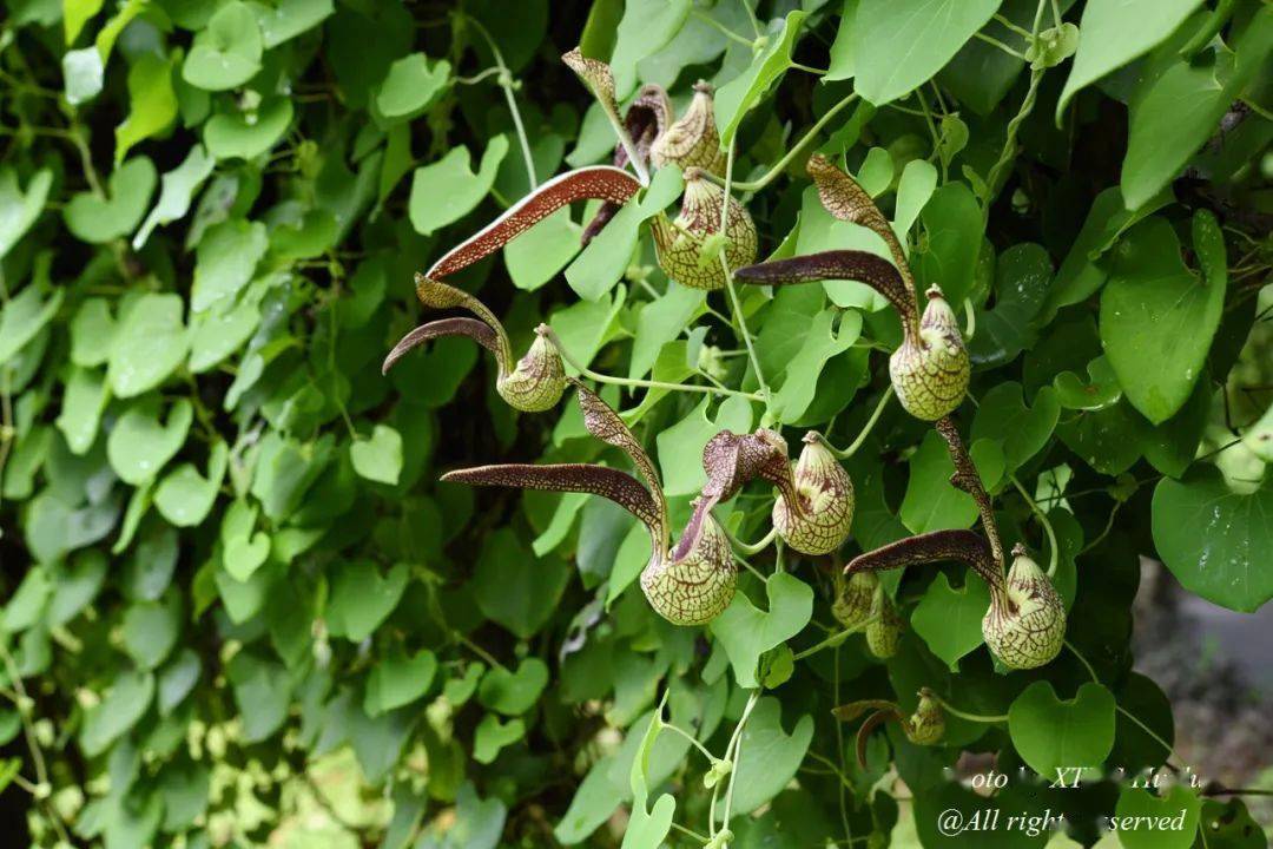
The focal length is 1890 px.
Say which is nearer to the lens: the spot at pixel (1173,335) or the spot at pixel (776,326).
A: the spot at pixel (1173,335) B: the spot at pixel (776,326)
A

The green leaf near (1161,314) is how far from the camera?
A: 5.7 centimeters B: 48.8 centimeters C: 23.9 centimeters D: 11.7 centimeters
B

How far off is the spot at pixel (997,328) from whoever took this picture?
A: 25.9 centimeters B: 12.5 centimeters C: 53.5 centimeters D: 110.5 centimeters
C

